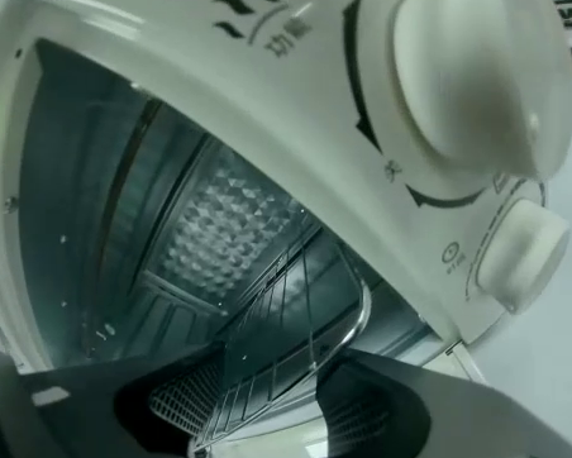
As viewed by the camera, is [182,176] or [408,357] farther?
[182,176]

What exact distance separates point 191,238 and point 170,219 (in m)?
0.05

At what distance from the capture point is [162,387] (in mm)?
41

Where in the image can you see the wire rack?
[292, 324]

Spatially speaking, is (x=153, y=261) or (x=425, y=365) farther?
(x=153, y=261)

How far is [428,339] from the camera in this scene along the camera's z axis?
9.2 cm

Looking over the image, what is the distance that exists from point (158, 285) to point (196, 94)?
38.1 cm

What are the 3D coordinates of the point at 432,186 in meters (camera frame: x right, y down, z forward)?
(0.028, -0.009, 0.032)

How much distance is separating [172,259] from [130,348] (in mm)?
161

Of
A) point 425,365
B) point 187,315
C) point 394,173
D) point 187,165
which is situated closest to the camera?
point 394,173

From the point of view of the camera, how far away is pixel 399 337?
0.11 m

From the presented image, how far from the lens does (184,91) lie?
28 mm

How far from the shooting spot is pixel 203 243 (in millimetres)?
298

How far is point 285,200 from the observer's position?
28.5 cm

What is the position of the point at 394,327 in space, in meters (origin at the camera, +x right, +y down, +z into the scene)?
(0.077, 0.067, 0.114)

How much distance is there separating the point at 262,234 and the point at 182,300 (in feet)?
0.69

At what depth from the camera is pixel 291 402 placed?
13.1 cm

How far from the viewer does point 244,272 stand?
0.33 metres
